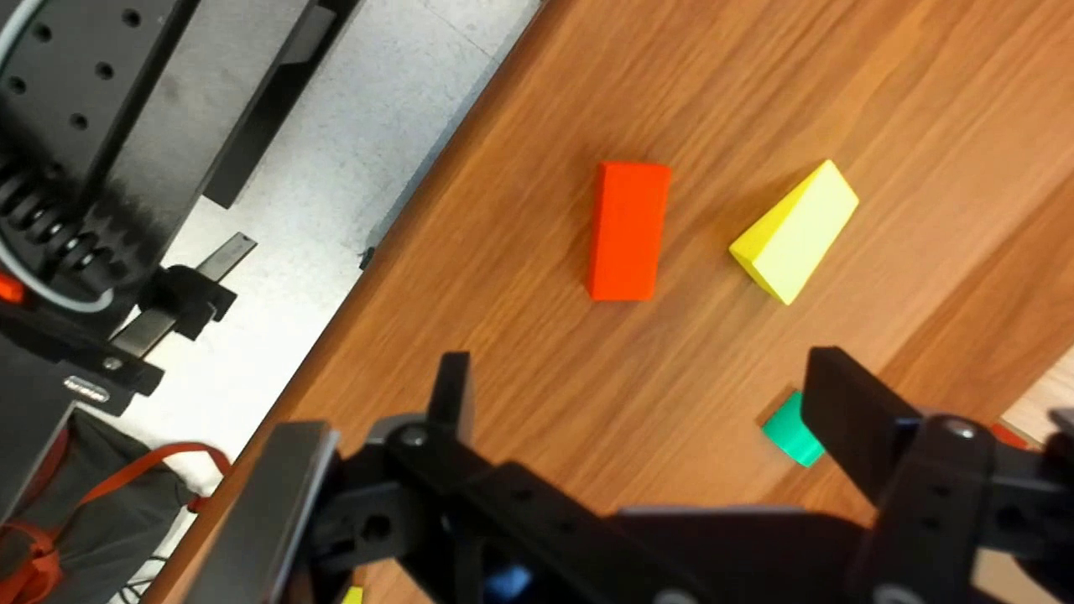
- Along its longest axis, how long is the orange-red block at (632, 183)? Reply in plain English.
- I'd say 6.2 centimetres.
- Edge to edge, how wide is the orange-red block at (632, 183)? Reply in plain English.
- About 3.0 centimetres, judging by the image.
- Camera-to-orange-red block at (632, 183) range? Reply in plain English.
- Maybe 26.5 centimetres.
